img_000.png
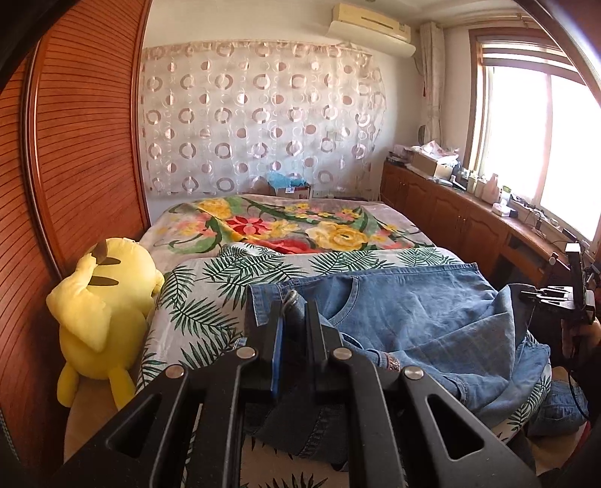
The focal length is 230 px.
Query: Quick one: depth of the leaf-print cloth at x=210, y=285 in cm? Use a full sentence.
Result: Along the camera's viewing axis, the leaf-print cloth at x=210, y=285 is 35.4 cm out.
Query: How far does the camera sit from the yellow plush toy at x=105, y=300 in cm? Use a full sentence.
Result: The yellow plush toy at x=105, y=300 lies at roughly 35.0 cm from the camera.
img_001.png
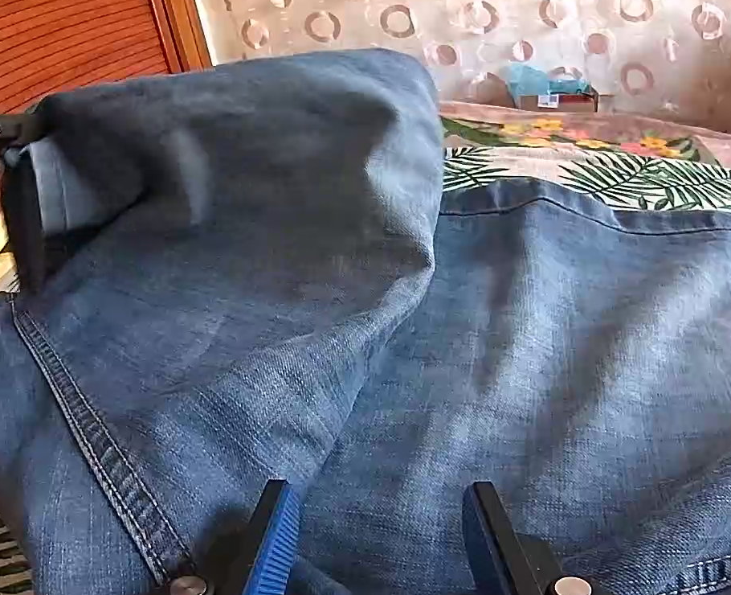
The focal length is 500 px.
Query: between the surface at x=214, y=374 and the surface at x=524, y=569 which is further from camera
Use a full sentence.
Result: Of the two, the surface at x=214, y=374 and the surface at x=524, y=569, the farther is the surface at x=214, y=374.
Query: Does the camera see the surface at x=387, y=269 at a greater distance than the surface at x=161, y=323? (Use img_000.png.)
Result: yes
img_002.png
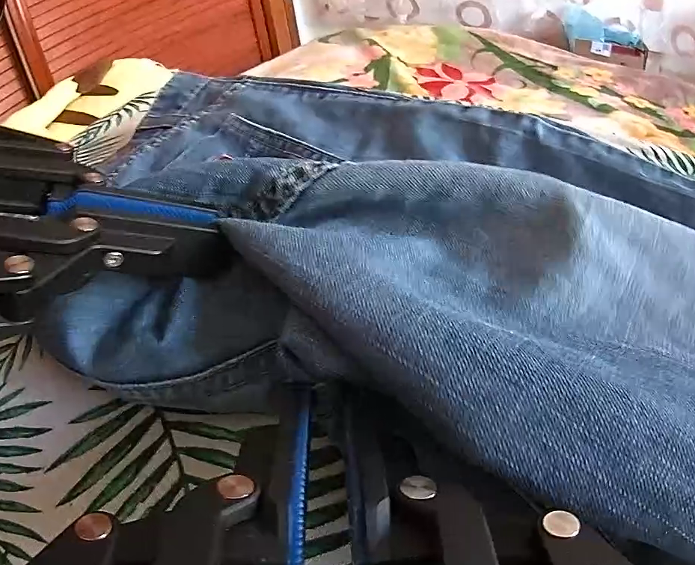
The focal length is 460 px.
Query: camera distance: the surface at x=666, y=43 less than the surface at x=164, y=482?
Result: no
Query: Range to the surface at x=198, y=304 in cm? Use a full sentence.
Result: From the lens, the surface at x=198, y=304 is about 13.5 cm away.
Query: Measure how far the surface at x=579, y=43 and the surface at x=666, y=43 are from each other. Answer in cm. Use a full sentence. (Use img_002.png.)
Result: The estimated distance from the surface at x=666, y=43 to the surface at x=579, y=43 is 38.7 cm.
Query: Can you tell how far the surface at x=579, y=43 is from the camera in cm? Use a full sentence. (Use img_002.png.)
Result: The z-distance from the camera to the surface at x=579, y=43 is 135.7 cm.
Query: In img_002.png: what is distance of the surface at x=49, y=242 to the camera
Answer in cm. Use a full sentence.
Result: From the lens, the surface at x=49, y=242 is about 9.4 cm away.
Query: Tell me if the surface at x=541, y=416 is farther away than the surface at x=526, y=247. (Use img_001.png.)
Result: no
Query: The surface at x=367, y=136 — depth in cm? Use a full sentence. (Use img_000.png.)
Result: The camera sees the surface at x=367, y=136 at a depth of 183.6 cm.
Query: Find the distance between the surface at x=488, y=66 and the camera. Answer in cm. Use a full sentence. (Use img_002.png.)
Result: Relative to the camera, the surface at x=488, y=66 sits at a depth of 100.4 cm.
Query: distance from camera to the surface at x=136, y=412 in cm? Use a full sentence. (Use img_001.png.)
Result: The surface at x=136, y=412 sits 14.2 cm from the camera.
